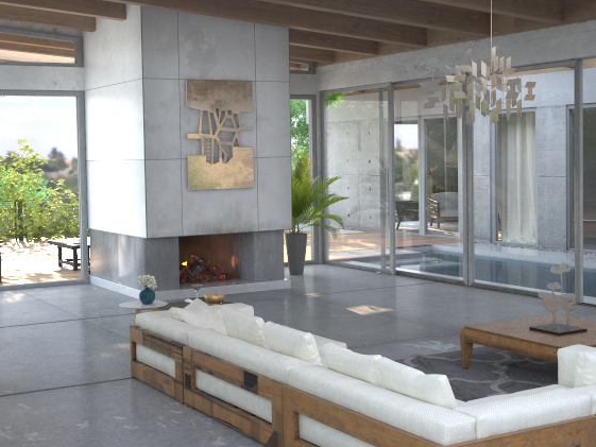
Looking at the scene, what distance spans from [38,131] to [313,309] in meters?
4.75

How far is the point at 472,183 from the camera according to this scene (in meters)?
12.2

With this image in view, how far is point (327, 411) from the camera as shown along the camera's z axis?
500 cm

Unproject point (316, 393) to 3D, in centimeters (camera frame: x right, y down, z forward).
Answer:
(10, 92, 515)

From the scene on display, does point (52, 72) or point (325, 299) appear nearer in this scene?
point (325, 299)

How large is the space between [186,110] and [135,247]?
5.94 feet

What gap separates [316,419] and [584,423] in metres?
1.37

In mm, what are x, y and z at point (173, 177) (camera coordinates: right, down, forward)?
(-1509, -555, 11364)

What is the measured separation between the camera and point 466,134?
12.2 metres

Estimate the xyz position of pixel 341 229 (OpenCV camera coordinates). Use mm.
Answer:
(667, 97, 14593)

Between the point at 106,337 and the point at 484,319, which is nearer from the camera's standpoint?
the point at 106,337

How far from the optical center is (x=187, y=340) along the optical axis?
21.6 feet

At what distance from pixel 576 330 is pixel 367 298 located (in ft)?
14.1

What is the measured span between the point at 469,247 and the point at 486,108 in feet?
19.3

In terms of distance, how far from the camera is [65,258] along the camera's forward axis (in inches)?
508

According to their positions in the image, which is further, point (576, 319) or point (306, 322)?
point (306, 322)

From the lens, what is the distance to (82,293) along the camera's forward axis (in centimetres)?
1205

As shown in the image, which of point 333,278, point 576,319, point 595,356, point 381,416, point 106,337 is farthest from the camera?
point 333,278

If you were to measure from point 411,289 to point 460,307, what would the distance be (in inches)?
58.9

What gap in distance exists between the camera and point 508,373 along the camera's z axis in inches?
292

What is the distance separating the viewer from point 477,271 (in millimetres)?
12187

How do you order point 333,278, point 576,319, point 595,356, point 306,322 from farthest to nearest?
point 333,278
point 306,322
point 576,319
point 595,356

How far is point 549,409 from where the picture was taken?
461 cm
